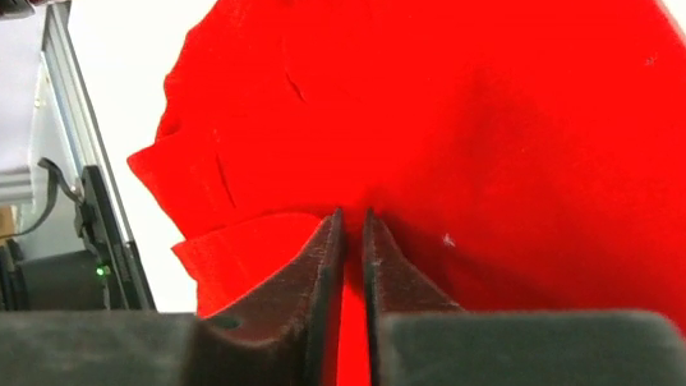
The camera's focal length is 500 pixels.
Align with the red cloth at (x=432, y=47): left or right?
Right

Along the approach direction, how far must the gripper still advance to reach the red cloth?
2 centimetres

